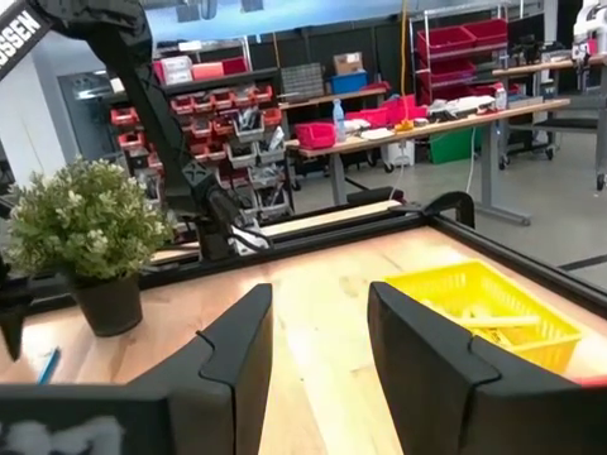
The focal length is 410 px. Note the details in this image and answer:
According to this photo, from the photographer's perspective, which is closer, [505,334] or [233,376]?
[233,376]

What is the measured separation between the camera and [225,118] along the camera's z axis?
2284 mm

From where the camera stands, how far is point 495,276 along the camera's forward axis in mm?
422

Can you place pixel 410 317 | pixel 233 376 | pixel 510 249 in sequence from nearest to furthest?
pixel 233 376, pixel 410 317, pixel 510 249

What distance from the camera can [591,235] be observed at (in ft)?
8.38

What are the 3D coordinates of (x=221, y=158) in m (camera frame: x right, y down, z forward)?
(-0.470, -0.395, 2.310)

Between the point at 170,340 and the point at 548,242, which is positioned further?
the point at 548,242

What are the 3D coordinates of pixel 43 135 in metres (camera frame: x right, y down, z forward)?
(-2.966, -1.046, 4.443)

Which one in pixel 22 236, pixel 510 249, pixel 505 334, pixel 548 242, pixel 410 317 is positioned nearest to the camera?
pixel 410 317

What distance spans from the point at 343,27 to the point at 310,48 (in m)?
0.46

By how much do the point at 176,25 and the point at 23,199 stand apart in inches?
173.24

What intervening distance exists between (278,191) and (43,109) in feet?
11.66

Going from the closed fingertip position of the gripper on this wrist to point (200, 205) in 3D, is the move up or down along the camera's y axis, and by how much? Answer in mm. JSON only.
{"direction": "up", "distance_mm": 52}

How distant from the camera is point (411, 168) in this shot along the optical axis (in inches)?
184.59

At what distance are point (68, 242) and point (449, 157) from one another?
15.155 feet

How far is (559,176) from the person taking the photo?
377.1 cm

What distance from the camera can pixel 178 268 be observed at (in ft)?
2.14

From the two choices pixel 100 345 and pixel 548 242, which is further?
pixel 548 242

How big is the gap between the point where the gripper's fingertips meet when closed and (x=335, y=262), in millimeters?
530

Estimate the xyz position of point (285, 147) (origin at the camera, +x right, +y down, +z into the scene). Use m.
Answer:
(-0.108, -0.456, 2.315)

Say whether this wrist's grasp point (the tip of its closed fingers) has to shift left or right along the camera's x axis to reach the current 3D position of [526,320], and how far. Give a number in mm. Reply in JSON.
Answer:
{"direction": "right", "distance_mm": 183}

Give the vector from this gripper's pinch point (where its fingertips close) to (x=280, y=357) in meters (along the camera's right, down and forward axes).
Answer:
(-0.030, 0.118, 0.319)

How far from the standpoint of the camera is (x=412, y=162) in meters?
4.94

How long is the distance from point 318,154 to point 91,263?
2.02 meters

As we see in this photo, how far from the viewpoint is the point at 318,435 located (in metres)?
0.33

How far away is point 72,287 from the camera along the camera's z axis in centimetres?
46.8

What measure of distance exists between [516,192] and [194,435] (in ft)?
12.88
